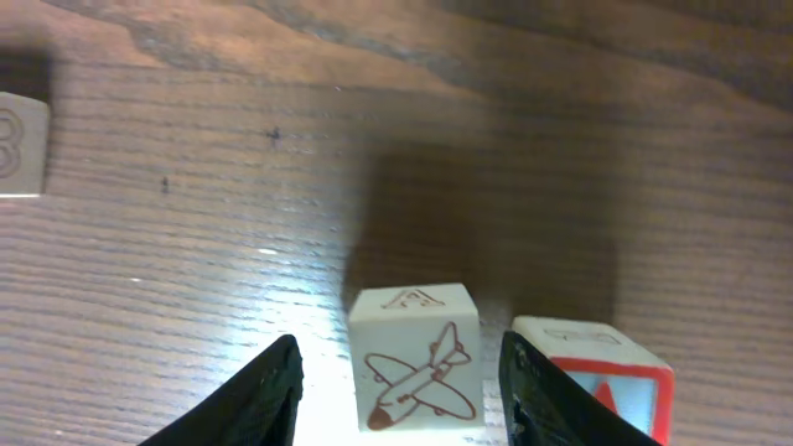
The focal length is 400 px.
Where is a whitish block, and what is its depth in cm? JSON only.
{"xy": [411, 373], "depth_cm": 9.2}
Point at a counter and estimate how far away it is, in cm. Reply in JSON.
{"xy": [175, 262], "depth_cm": 12.5}
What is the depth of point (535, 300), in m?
0.120
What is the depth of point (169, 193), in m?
0.124
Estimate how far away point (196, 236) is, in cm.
12.4
